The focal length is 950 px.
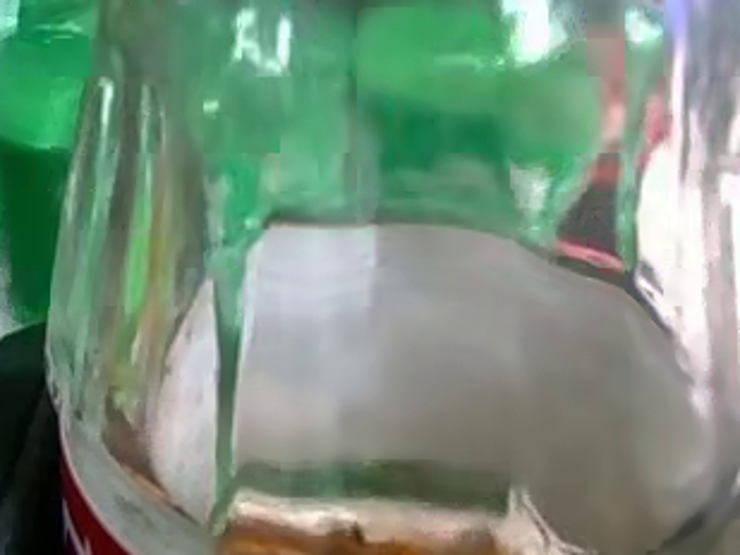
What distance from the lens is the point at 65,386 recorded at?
6.4cm

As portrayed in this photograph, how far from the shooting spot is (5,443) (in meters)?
0.07

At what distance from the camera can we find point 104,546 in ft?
0.20

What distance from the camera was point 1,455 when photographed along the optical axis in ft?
0.22
